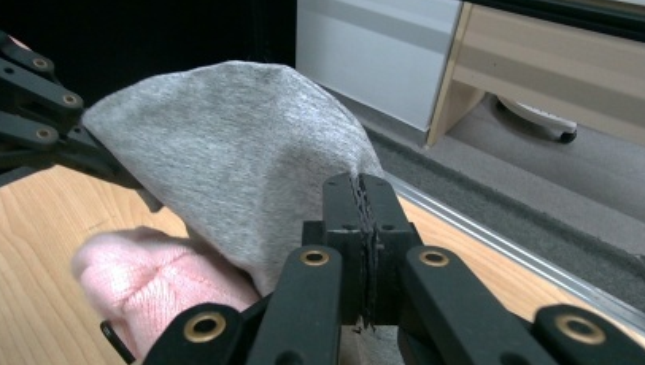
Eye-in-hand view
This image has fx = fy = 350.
Prompt: The grey cloth at (235, 149) closer than the spot at (590, 121)? True or false?
Response: True.

Prompt: what depth is the pink knit at (153, 280) at
Roughly is fine.
Response: 13 cm.

Prompt: Less than 20 cm from the camera: is that where the spot at (162, 191) is? True or false?
Response: True.

Prompt: Distance from the grey cloth at (235, 149) to the pink knit at (153, 280)? Roughly is fine.
Response: 6 cm.

